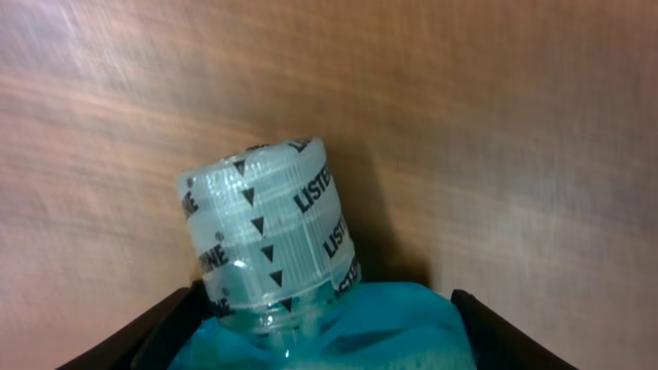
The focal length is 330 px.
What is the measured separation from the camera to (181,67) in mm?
87

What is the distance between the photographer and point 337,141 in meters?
0.094

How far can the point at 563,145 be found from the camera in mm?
99

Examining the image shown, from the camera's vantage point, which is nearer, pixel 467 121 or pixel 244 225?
pixel 244 225

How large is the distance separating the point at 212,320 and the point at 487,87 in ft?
0.319

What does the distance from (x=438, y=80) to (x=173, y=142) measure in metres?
0.075

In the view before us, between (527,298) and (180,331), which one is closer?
(180,331)

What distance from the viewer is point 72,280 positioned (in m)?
0.098

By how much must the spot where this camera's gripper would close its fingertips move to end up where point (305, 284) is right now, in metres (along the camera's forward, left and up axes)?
(-0.022, 0.004, 0.013)

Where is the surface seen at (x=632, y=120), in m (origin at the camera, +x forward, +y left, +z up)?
(0.098, -0.091, 0.019)

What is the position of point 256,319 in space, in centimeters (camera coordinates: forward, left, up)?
(7.3, 1.5, -3.0)

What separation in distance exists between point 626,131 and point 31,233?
177 mm

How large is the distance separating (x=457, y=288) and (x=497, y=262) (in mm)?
15

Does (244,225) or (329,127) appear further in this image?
(329,127)

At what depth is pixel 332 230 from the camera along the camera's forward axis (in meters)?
0.078

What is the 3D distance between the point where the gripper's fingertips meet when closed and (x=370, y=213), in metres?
0.030

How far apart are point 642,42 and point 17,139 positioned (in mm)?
174

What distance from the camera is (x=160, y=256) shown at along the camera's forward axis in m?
0.098

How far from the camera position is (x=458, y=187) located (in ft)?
0.326

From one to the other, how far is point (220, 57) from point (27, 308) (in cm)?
9.5

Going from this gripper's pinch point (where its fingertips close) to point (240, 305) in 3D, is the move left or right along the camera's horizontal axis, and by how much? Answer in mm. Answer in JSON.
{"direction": "left", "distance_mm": 19}

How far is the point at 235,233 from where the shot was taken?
7.2cm

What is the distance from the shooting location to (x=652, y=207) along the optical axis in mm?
105

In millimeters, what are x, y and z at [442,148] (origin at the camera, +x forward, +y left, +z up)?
(96, -34, 10)
